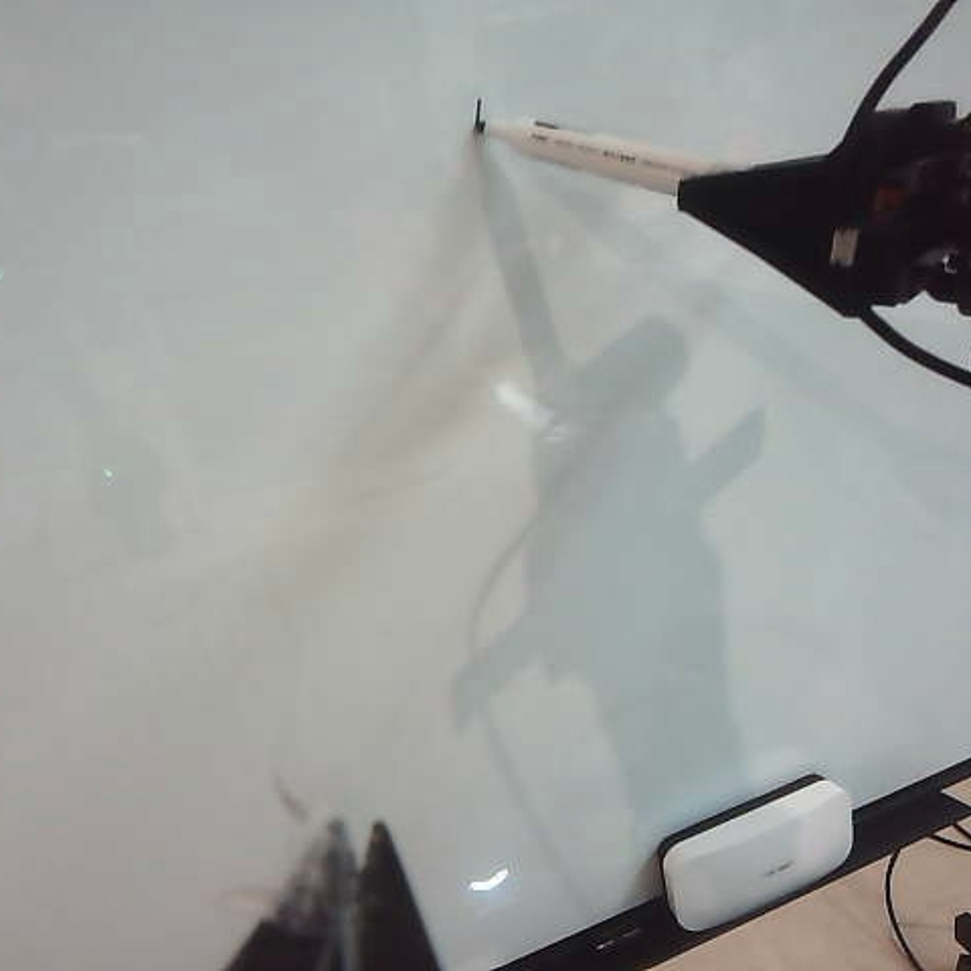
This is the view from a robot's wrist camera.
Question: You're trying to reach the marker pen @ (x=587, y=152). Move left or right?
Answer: right

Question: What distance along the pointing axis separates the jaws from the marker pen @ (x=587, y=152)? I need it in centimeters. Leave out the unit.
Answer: 32.9

